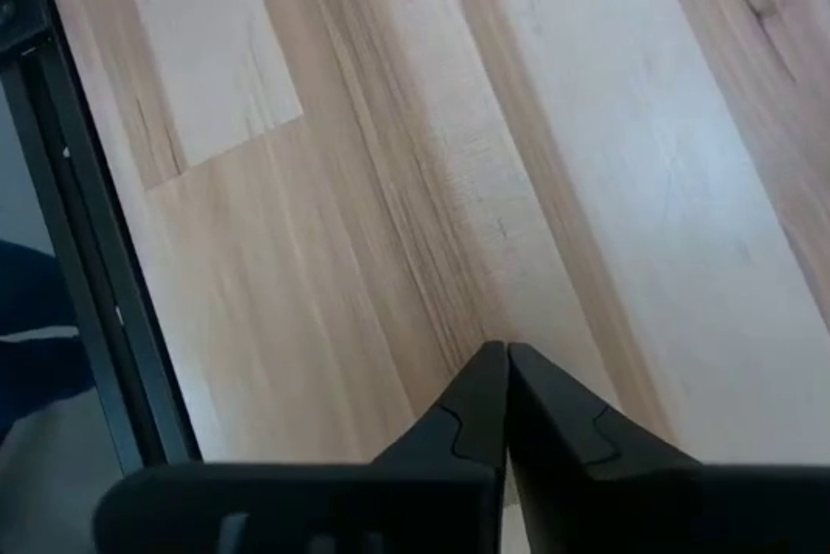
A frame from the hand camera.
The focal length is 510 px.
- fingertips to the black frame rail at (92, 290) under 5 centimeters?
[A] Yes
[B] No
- [B] No
